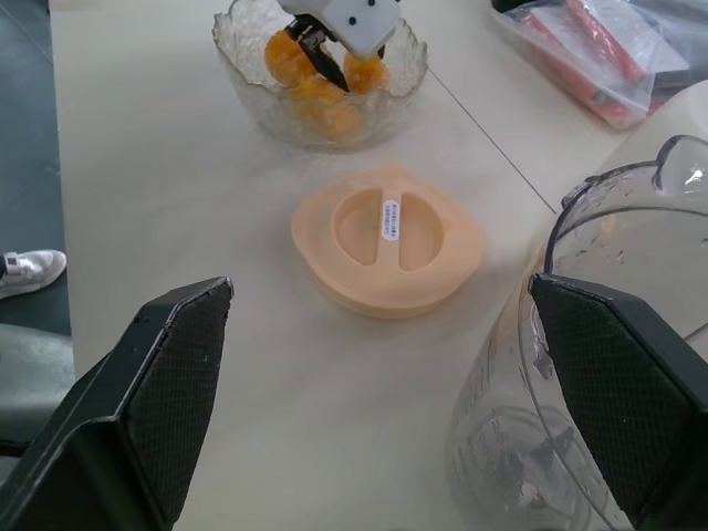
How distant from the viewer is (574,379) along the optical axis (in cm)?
8.5

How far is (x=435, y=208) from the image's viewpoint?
0.337 metres

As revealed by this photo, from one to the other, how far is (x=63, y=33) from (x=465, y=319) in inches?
20.70

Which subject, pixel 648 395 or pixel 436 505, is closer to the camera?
pixel 648 395

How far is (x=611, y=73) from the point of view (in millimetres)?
457

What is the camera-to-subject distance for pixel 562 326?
0.090m

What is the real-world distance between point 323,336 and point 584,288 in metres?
0.220

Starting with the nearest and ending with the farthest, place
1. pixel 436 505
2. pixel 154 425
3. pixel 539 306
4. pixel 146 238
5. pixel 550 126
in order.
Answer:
pixel 154 425
pixel 539 306
pixel 436 505
pixel 146 238
pixel 550 126

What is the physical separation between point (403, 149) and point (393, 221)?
121 mm

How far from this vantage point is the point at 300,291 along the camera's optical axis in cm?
31.0

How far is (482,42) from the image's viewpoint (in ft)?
1.761

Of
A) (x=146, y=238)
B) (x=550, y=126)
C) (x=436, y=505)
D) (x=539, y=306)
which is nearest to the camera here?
(x=539, y=306)

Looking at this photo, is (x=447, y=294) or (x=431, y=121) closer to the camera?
(x=447, y=294)

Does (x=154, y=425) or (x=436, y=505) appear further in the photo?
(x=436, y=505)

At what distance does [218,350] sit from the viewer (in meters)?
0.093

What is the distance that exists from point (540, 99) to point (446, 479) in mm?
412

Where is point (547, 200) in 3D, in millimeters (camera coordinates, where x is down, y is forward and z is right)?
(-57, 389, 172)

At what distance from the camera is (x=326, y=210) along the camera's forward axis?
330 millimetres

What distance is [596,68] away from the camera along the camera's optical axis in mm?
462

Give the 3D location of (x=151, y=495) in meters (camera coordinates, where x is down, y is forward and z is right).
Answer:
(0.033, 0.062, -0.029)

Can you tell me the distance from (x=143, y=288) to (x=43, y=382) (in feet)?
0.533

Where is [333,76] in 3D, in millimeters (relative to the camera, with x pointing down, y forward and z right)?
(-173, 403, -17)

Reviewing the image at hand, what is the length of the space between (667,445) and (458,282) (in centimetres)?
24.6
